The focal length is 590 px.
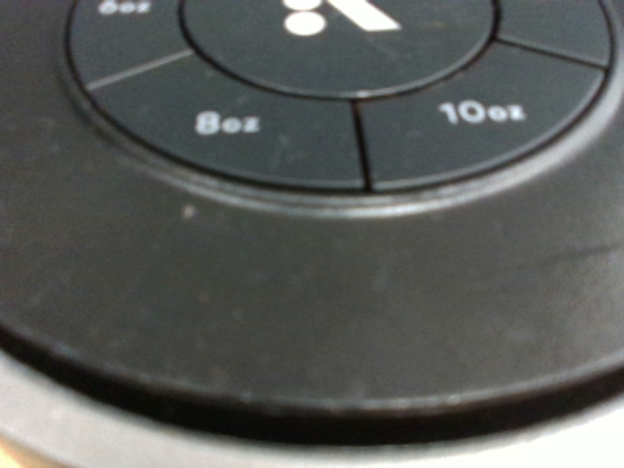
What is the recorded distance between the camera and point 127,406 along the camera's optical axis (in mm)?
44

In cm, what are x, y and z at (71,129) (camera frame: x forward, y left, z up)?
(6.2, 2.6, 1.1)

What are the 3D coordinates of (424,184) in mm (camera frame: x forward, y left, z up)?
(57, -10, 5)

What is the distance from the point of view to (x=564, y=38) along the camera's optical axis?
0.07 meters

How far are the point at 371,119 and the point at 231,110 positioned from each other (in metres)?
0.01

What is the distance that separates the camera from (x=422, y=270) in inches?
2.02

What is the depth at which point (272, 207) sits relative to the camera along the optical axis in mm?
55

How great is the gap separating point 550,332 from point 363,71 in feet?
0.12

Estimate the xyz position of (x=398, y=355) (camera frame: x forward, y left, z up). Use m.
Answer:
(0.046, -0.006, -0.009)

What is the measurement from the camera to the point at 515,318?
1.91 inches

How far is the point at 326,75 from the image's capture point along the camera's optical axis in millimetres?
67

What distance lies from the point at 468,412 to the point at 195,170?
0.03 m

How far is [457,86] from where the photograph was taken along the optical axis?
66 mm

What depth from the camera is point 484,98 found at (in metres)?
0.07

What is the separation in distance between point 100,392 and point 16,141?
30mm

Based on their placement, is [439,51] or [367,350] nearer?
[367,350]

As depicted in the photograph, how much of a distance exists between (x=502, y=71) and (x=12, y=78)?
0.06 m

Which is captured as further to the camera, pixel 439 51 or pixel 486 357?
pixel 439 51

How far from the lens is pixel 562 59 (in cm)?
7.0

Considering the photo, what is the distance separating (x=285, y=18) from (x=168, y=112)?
0.069ft
